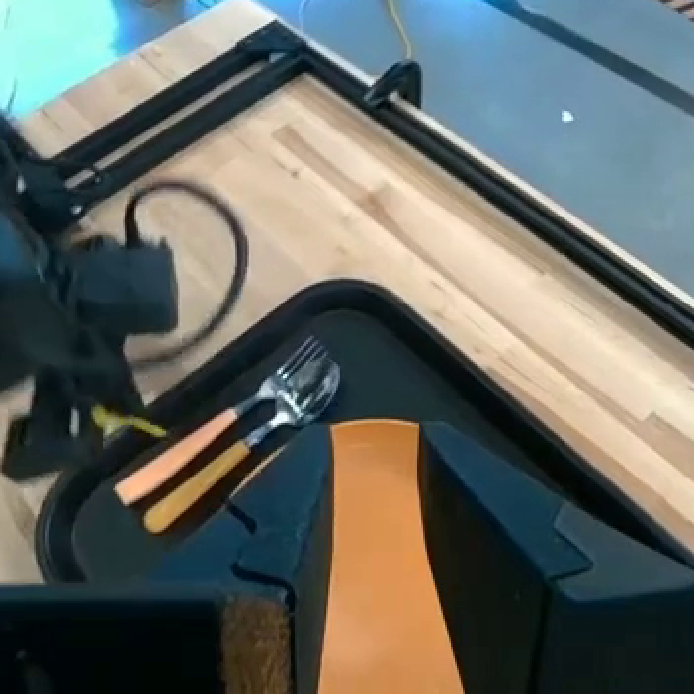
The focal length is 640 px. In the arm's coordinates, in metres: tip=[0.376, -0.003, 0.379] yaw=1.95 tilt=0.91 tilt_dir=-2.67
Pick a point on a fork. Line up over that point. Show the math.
Fork: pixel (178, 455)
Where the gripper would land: (405, 655)
Error right in the image ≈ -0.170 m
Error up in the image ≈ 0.145 m
Image right, in the arm's axes = (cos(yaw), sin(yaw)) = (cos(1.95), sin(1.95)) = (-0.370, 0.929)
Image up, in the arm's axes = (-sin(yaw), cos(yaw)) = (-0.929, -0.370)
Move = error right * image right + error up * image up = -0.170 * (-0.370, 0.929) + 0.145 * (-0.929, -0.370) = (-0.072, -0.212) m
New position = tip + move = (0.376, -0.003) + (-0.072, -0.212) = (0.304, -0.215) m
Distance to move = sqrt((-0.072)^2 + (-0.212)^2) = 0.224 m
Lined up already (within 0.02 m)? 0.224 >= 0.02, so no
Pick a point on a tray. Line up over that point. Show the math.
Tray: pixel (412, 380)
Where the gripper would land: (405, 655)
Error right in the image ≈ 0.019 m
Error up in the image ≈ 0.210 m
Image right, in the arm's axes = (cos(yaw), sin(yaw)) = (cos(1.95), sin(1.95)) = (-0.370, 0.929)
Image up, in the arm's axes = (-sin(yaw), cos(yaw)) = (-0.929, -0.370)
Move = error right * image right + error up * image up = 0.019 * (-0.370, 0.929) + 0.210 * (-0.929, -0.370) = (-0.202, -0.060) m
New position = tip + move = (0.376, -0.003) + (-0.202, -0.060) = (0.174, -0.063) m
Distance to move = sqrt((-0.202)^2 + (-0.060)^2) = 0.211 m
Lined up already (within 0.02 m)? 0.211 >= 0.02, so no
